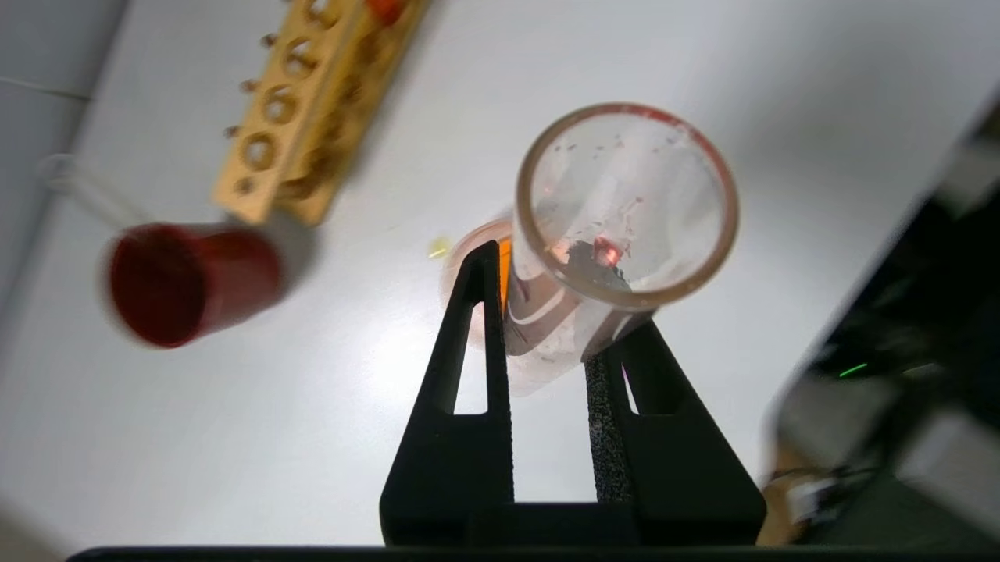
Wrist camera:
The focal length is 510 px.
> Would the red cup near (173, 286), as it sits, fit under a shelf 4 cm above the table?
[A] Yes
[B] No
B
